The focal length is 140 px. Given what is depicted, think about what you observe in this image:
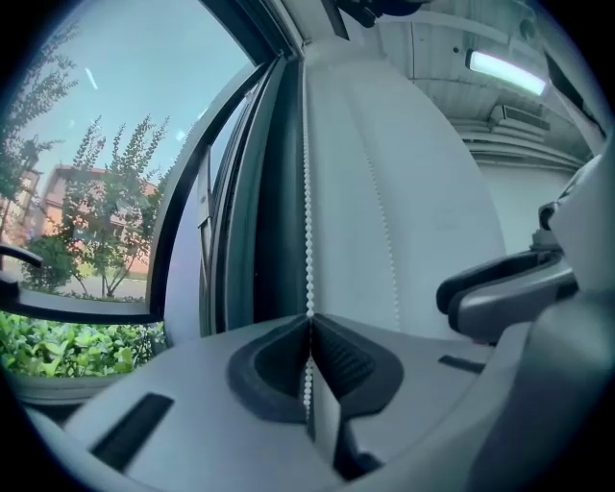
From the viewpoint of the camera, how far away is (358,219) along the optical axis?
162mm

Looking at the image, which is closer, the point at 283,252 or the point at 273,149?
the point at 283,252

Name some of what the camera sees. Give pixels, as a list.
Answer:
- ceiling light (505, 71)
- bead chain (307, 192)

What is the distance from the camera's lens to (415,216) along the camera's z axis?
13.3cm

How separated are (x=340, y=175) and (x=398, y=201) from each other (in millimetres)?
80

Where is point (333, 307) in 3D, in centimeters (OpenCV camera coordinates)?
(2.8, 6.8, 14.8)

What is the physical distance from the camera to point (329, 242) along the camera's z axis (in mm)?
166

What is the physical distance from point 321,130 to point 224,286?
0.879 ft

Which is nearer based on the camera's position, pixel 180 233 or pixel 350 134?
pixel 350 134

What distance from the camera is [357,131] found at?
0.601ft

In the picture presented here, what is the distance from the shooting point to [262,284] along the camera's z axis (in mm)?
143

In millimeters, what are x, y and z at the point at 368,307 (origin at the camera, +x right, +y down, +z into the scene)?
(62, 65, 135)

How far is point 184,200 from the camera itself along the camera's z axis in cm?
21.7

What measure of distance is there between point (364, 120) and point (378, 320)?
284mm

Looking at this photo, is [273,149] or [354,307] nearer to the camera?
[354,307]

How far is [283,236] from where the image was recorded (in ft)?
0.48

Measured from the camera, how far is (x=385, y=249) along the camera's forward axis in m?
0.15

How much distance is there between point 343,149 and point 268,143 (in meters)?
0.11
